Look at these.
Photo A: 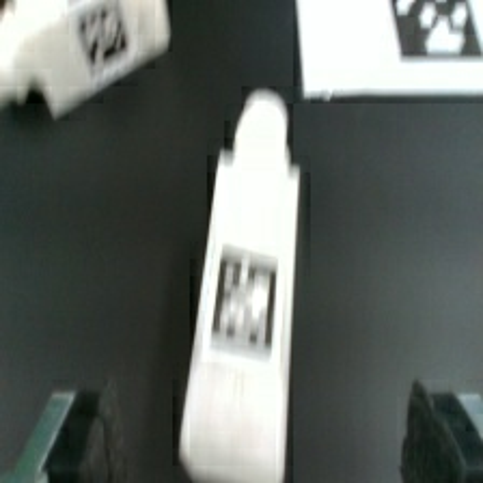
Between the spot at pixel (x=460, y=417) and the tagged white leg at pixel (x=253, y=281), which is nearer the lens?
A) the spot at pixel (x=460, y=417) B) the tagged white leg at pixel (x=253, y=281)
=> A
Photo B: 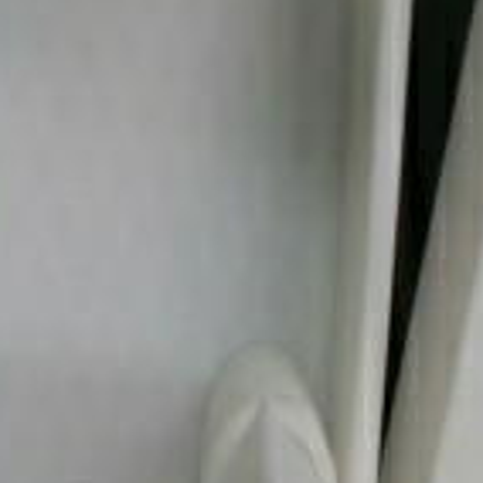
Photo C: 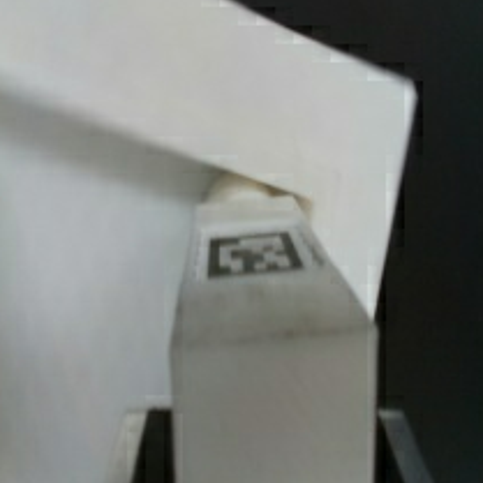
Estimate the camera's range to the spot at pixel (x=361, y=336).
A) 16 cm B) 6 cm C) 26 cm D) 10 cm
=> B
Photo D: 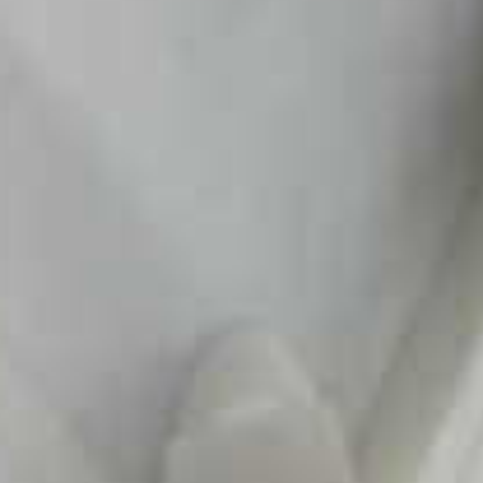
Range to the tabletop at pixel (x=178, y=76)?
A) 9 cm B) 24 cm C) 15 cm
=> C
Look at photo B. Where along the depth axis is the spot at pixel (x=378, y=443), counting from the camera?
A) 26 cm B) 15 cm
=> B
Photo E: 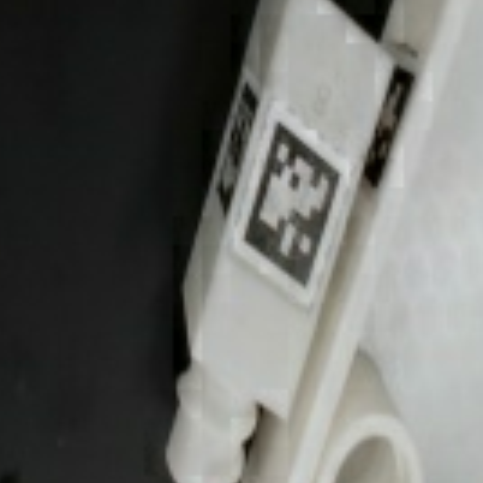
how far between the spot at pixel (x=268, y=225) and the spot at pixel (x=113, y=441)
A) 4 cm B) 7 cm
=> B
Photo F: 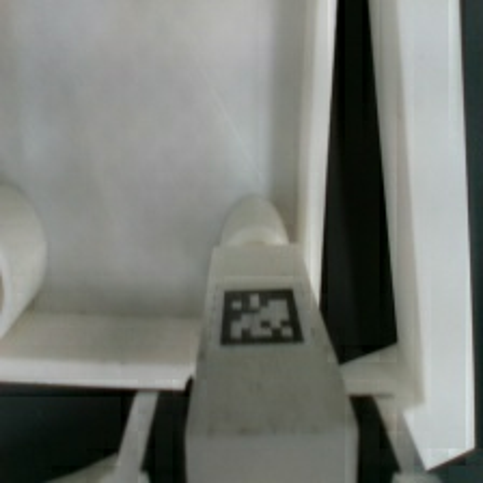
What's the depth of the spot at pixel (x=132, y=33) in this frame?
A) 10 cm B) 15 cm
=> B
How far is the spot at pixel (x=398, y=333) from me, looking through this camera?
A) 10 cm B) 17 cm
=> B
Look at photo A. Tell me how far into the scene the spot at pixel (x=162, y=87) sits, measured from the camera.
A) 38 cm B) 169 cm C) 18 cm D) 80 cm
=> C
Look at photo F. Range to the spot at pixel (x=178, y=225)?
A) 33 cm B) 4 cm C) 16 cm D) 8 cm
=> C
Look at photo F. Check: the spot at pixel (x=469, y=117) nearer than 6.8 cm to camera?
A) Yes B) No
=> B
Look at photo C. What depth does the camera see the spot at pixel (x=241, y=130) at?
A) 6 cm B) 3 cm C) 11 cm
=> C
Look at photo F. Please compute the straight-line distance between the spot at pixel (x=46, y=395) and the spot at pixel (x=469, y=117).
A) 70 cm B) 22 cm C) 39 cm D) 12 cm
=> B
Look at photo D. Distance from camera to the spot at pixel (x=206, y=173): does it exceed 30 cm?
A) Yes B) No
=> B
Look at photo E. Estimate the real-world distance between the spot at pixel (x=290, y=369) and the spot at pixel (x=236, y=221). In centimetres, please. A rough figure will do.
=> 3 cm
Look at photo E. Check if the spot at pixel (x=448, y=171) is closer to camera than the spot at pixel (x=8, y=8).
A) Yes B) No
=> B
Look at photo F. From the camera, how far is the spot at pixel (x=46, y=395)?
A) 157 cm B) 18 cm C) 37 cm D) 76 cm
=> B
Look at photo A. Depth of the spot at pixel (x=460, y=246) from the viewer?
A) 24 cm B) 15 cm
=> B
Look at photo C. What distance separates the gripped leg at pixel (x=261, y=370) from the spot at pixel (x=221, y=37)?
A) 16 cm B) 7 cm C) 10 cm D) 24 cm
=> B
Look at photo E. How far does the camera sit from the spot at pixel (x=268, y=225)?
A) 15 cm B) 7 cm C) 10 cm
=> A
